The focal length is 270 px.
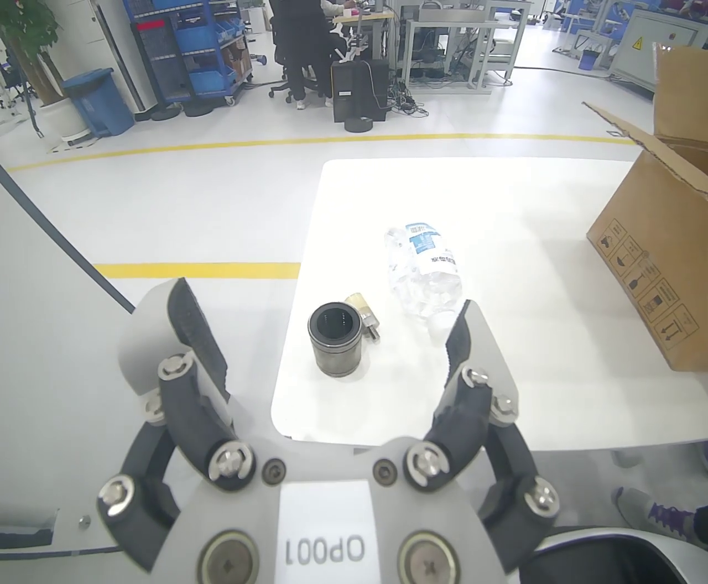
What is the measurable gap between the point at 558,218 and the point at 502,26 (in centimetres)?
359.3

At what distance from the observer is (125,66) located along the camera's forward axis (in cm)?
243.5

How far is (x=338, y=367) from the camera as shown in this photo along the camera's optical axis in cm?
26.6

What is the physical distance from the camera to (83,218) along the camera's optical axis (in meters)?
1.661

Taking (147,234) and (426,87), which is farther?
(426,87)

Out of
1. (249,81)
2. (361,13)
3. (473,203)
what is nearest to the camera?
(473,203)

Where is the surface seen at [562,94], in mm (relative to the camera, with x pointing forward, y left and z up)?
(2846, -2649, 2267)

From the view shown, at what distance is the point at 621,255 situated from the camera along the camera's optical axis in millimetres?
340

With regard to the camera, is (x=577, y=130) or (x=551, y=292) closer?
(x=551, y=292)

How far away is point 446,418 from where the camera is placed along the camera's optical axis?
0.073 meters

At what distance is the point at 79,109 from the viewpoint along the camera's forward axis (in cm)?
241.8

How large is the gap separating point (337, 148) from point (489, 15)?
2460mm

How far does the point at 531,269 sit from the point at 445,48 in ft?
14.194

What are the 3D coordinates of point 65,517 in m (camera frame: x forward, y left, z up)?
(0.293, 0.348, -0.296)

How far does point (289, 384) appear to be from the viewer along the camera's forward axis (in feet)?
0.927

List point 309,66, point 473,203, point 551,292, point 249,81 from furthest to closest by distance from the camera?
point 249,81, point 309,66, point 473,203, point 551,292

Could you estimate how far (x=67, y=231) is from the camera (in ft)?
5.156

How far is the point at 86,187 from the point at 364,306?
8.792ft

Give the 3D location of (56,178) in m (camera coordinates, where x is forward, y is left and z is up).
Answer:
(2.101, 2.437, 0.951)

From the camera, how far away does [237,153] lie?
2125 mm

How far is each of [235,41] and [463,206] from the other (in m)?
4.280

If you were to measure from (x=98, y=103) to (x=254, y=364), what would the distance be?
3.300 meters
